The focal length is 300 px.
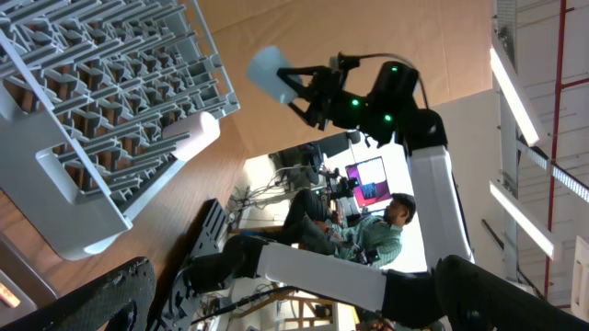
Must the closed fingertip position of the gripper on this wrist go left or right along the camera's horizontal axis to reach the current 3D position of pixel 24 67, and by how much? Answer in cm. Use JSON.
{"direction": "left", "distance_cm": 23.5}

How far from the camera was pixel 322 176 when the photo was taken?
8.734ft

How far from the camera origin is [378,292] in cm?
42.3

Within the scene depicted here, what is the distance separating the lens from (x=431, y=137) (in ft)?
1.45

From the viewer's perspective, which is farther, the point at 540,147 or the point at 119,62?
the point at 540,147

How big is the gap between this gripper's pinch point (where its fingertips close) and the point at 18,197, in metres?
0.36

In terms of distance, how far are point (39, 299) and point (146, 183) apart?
20.7cm

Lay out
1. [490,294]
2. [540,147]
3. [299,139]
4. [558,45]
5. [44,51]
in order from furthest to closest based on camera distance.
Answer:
[540,147] > [558,45] > [299,139] > [44,51] > [490,294]

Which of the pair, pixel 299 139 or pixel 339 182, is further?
pixel 339 182

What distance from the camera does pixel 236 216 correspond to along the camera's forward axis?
279.2 cm

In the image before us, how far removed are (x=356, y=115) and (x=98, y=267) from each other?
0.43 m

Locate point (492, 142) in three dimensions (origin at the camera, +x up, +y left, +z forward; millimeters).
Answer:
(273, -2352, 3560)

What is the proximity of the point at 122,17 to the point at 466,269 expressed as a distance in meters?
0.63

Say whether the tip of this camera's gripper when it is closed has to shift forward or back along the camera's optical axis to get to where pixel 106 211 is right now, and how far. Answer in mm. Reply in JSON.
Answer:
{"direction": "forward", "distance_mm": 217}

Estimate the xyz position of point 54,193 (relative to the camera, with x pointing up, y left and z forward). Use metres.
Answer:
(-0.029, 0.250, 0.305)

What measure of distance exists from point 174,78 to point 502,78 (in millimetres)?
3219

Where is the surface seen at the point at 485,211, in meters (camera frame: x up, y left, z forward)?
(-0.607, -2.524, 3.970)

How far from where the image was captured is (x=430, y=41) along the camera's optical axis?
81.0cm

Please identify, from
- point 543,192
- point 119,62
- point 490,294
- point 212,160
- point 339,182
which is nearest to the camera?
point 490,294

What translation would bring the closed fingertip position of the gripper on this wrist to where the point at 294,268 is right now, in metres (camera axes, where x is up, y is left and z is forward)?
(-0.128, 0.003, 0.373)

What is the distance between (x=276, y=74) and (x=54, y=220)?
36.0cm

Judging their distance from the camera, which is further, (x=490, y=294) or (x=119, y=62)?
(x=119, y=62)

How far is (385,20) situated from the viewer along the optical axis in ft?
2.61

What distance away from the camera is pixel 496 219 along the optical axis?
4.00m

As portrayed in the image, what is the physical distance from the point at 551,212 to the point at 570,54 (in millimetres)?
1823

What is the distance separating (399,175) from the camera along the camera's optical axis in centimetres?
311.8

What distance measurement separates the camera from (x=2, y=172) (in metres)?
0.29
